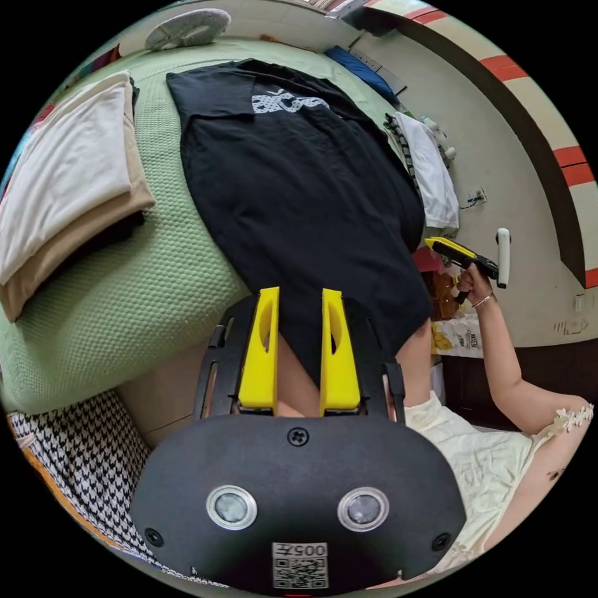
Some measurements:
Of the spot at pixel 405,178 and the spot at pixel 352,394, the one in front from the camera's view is the spot at pixel 352,394.
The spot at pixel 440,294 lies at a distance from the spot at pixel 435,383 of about 1.00 m.
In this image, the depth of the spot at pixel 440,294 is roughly 1.09 m.
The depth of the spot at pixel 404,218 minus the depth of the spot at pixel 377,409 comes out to 0.32 m.
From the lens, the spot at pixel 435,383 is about 1.39 m away.
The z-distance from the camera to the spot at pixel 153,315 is 0.18 m.
